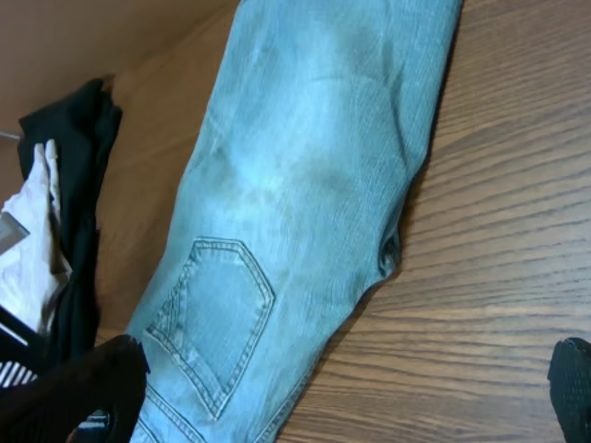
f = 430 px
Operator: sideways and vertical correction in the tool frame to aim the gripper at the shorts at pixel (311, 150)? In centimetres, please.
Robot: 3.2 cm to the left, 4.2 cm down
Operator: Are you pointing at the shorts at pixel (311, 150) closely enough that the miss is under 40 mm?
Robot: No
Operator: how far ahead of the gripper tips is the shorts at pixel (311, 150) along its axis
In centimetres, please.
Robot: Approx. 27.9 cm
